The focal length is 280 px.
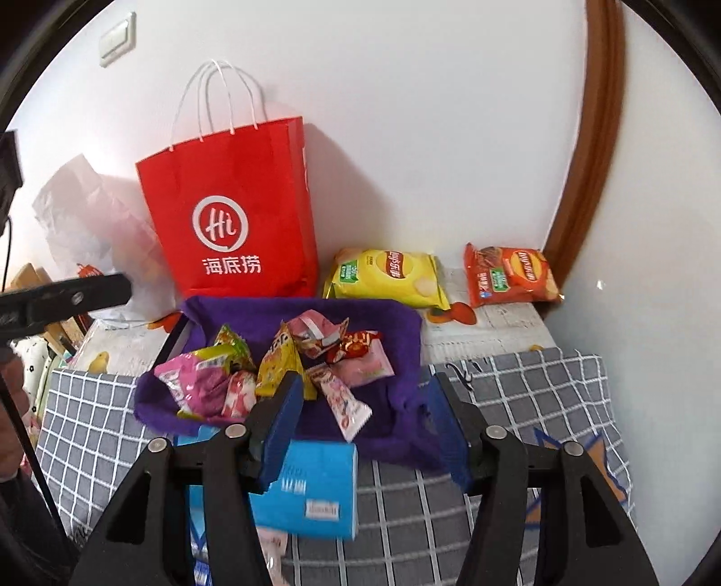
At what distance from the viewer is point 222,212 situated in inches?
12.13

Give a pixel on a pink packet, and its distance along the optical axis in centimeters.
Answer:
[198,383], 24.4 centimeters

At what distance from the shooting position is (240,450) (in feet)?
0.218

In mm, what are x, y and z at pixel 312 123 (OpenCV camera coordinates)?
(-77, -262, 329)

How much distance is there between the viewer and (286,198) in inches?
11.81

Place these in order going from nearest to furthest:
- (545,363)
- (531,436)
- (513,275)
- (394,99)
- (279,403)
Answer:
(279,403)
(531,436)
(394,99)
(545,363)
(513,275)

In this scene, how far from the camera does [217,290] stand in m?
0.389

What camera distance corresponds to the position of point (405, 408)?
0.866ft

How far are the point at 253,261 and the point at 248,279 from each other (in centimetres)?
3.3

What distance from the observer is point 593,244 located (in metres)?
0.377

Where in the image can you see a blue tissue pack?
(311, 487)

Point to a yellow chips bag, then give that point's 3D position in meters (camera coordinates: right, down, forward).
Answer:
(388, 275), at (0.033, -0.048, 0.421)

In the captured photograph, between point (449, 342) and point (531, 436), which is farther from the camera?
point (449, 342)

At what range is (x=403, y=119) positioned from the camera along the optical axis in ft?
1.091

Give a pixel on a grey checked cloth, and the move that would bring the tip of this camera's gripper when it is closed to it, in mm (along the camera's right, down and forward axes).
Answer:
[518, 388], offset (197, 69, 183)

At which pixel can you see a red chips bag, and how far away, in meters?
(512, 275), 0.435 meters

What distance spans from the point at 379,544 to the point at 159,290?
0.477 meters

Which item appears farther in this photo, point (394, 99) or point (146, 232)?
point (146, 232)

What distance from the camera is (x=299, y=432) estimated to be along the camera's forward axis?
274mm

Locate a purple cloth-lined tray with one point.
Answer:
[406,325]

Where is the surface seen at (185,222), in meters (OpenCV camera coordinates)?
(-0.247, -0.116, 0.309)

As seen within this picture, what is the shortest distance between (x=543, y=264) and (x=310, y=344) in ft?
1.413

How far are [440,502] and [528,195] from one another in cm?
49.2
